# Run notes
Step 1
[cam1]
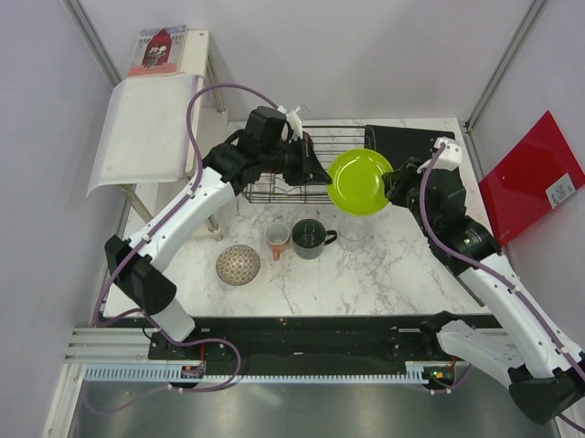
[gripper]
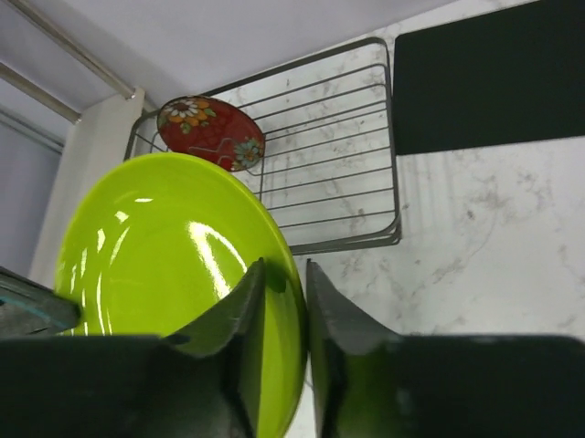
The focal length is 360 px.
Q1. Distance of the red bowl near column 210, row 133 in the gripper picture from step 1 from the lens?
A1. 53.0 centimetres

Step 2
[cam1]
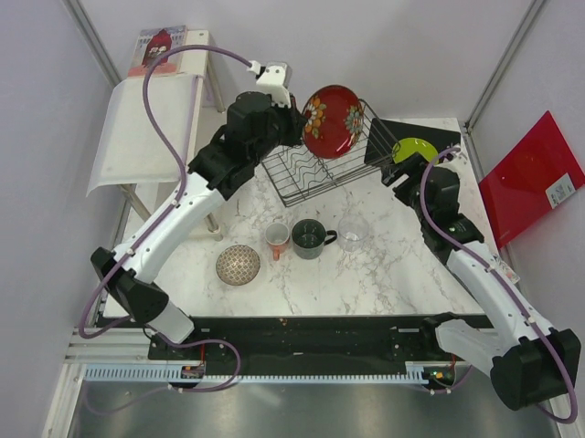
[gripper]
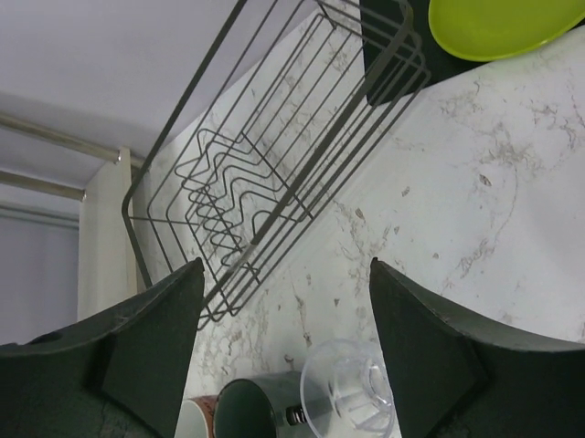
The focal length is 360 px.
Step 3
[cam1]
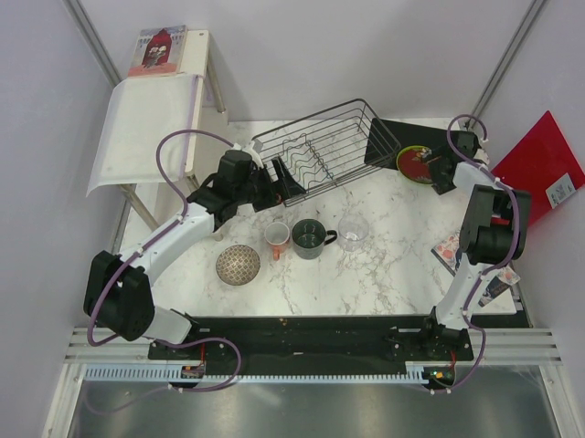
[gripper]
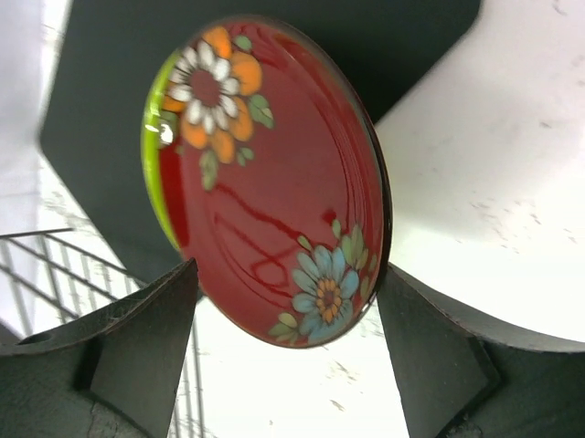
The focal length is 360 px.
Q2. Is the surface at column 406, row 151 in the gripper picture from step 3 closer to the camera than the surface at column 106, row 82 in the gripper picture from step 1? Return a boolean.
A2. True

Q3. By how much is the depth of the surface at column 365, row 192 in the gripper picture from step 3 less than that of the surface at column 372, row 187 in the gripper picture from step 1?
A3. 34.3 centimetres

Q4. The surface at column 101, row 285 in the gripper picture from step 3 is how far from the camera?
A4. 35.2 centimetres

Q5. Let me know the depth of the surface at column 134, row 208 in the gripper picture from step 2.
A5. 71.5 centimetres

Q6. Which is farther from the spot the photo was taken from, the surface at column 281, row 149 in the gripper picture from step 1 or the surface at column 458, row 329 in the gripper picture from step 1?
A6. The surface at column 281, row 149 in the gripper picture from step 1

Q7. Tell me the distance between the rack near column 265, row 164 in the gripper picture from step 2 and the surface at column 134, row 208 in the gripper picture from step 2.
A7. 34.9 centimetres

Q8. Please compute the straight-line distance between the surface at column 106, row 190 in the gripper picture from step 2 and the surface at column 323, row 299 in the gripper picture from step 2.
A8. 52.4 centimetres

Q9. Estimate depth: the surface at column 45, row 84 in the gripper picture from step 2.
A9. 54.2 centimetres

